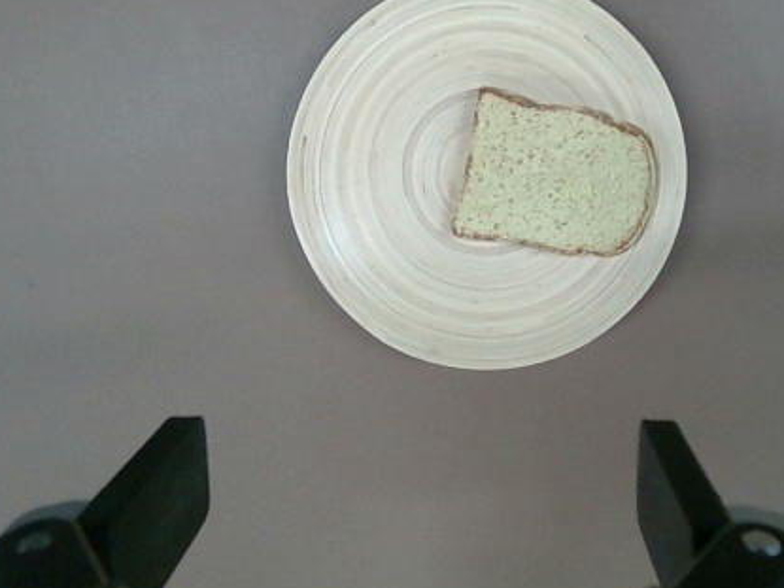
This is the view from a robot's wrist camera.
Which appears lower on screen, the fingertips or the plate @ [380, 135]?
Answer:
The fingertips
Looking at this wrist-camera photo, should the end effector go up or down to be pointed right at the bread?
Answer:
up
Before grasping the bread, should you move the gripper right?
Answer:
Yep
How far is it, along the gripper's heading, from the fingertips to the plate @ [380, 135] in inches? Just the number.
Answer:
16.6
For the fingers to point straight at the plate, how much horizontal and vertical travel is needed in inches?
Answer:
left: 2.4 and up: 2.6
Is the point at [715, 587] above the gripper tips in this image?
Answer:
Nope
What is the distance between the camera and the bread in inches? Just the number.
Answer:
21.8
